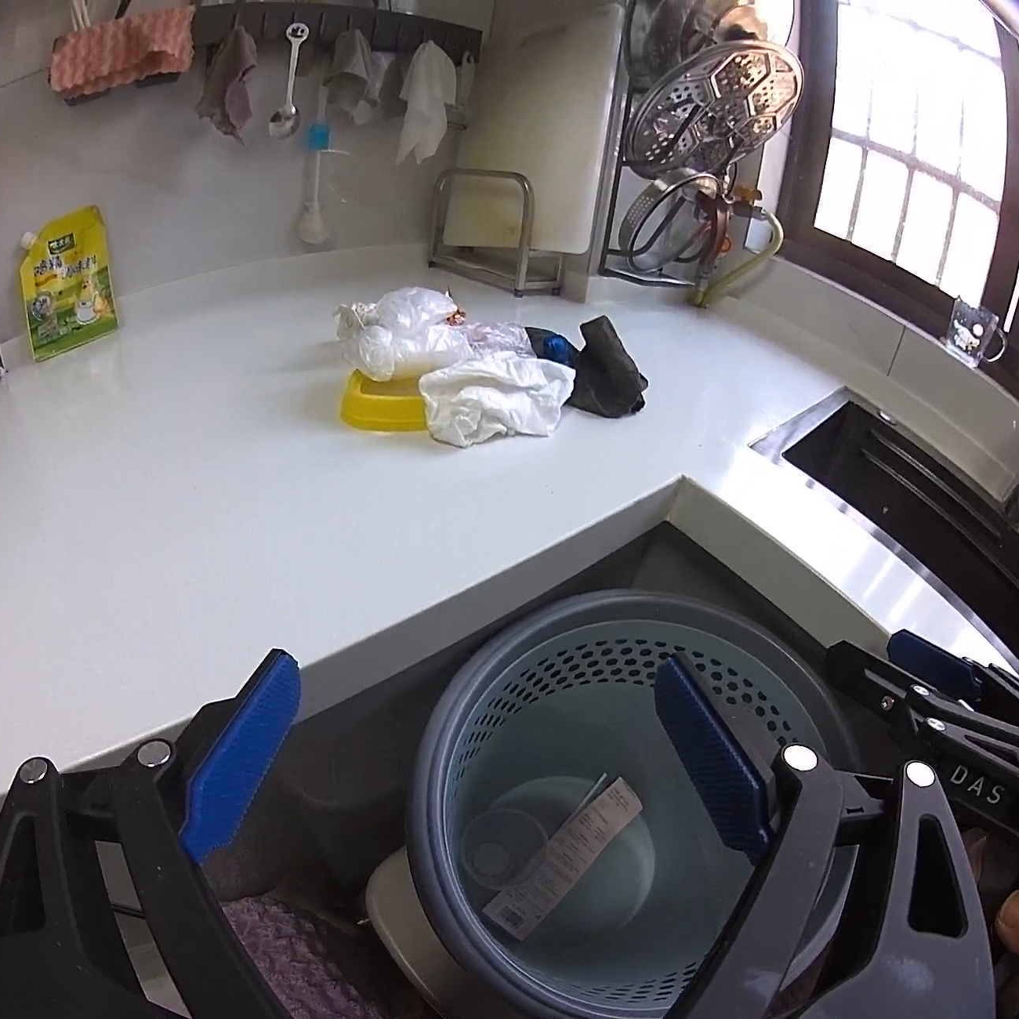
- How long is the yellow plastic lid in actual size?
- I'd put the yellow plastic lid at 2.0 inches.
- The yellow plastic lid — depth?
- Roughly 11.0 inches.
